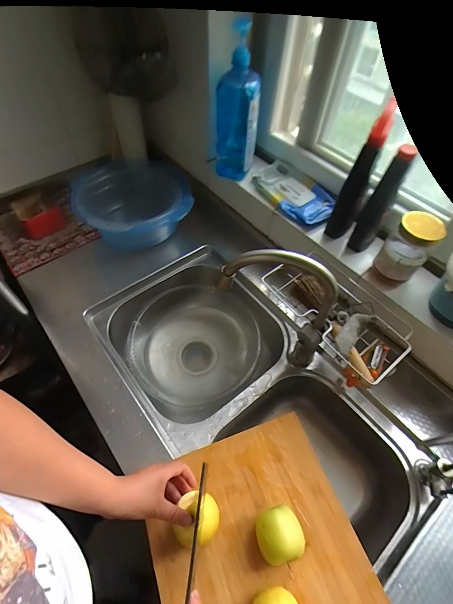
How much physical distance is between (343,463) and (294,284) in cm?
39.5

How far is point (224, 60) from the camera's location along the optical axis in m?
0.669

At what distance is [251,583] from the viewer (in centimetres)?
43.0

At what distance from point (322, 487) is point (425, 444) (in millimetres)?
214

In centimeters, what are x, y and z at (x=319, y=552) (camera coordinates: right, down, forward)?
(13.7, 37.0, 45.0)

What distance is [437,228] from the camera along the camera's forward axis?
1.654 ft

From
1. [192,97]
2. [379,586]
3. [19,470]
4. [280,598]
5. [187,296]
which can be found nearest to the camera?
[19,470]

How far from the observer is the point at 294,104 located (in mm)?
832

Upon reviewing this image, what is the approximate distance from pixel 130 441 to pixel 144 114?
838mm

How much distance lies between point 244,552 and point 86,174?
0.921m

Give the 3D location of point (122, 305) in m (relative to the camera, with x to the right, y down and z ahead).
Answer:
(-0.254, 0.008, 0.741)

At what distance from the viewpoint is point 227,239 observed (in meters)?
0.908

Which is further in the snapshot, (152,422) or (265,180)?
(265,180)

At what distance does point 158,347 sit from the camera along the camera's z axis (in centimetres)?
81.8

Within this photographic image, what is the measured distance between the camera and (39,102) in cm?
58.1

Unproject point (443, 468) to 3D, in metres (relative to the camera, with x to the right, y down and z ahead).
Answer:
(0.353, 0.270, 0.495)

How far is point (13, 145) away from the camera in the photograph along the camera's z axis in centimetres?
85.0

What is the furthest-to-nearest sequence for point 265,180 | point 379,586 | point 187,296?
1. point 187,296
2. point 265,180
3. point 379,586

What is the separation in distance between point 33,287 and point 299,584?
0.877m

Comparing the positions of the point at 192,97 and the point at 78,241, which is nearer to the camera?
the point at 78,241

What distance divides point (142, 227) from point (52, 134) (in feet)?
1.101

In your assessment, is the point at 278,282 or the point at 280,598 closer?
the point at 280,598

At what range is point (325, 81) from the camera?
0.628 m
